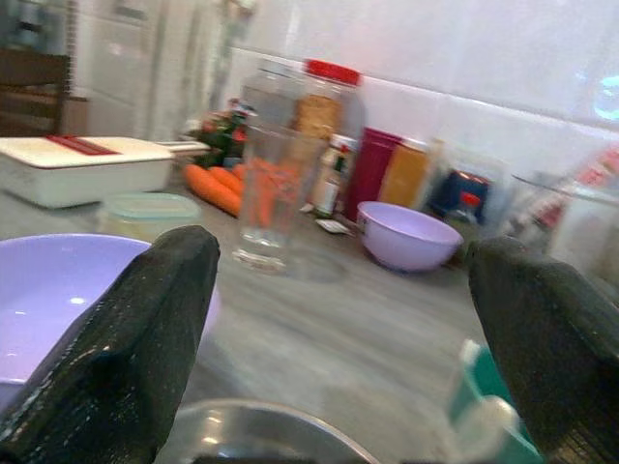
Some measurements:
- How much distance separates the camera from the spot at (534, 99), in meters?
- 0.590 meters.
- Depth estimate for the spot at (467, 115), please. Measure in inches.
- 25.4 inches.
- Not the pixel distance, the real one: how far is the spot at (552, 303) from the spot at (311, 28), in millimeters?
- 842 millimeters.
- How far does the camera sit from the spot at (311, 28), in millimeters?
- 799 millimeters.
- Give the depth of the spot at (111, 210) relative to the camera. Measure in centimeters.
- 37.7 centimeters.
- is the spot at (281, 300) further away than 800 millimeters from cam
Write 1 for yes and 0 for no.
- 0
